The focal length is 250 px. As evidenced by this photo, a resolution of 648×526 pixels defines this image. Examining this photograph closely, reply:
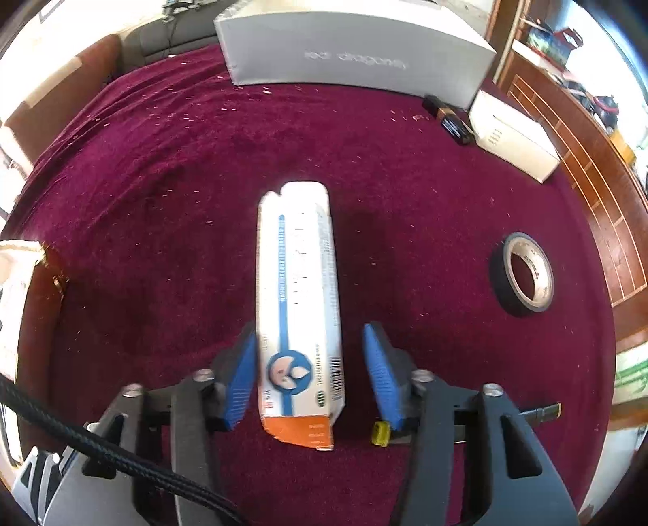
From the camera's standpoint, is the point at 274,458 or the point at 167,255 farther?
the point at 167,255

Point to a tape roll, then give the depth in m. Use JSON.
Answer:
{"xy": [522, 278], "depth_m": 0.134}

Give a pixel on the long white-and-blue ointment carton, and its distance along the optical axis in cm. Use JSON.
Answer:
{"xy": [297, 307], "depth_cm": 10.7}

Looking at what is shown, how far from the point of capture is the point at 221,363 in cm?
8.4

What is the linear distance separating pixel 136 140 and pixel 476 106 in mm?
380

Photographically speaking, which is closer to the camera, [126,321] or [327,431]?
[327,431]

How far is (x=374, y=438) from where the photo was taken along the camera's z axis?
0.097 m

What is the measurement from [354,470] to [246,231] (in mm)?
149

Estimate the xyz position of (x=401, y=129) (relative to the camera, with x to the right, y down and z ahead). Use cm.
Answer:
(8.3, -12.6, 19.4)

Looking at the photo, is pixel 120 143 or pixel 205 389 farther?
pixel 120 143

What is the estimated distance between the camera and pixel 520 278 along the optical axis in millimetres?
134

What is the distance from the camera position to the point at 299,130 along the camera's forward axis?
18.9 cm

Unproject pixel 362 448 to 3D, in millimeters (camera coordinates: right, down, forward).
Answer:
(25, 90, 99)

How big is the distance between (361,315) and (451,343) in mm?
56

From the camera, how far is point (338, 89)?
0.222 meters

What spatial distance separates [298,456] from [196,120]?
0.286 m

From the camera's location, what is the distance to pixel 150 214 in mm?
156

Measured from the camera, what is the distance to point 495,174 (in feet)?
0.582

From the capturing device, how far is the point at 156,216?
15.5 centimetres
